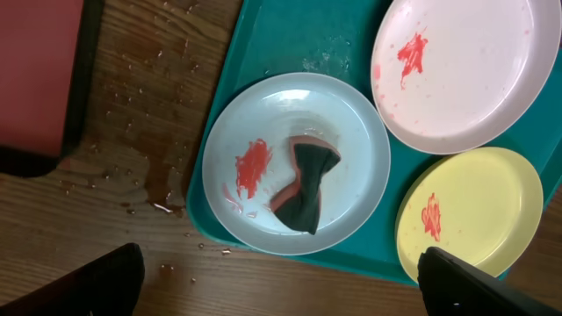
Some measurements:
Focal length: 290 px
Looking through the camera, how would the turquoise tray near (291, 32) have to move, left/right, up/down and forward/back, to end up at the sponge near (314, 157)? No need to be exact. Right: 2 centimetres, down: 12 centimetres, forward: 1 centimetre
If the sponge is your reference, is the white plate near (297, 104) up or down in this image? Up
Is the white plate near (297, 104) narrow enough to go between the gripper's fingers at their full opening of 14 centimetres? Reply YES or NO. NO
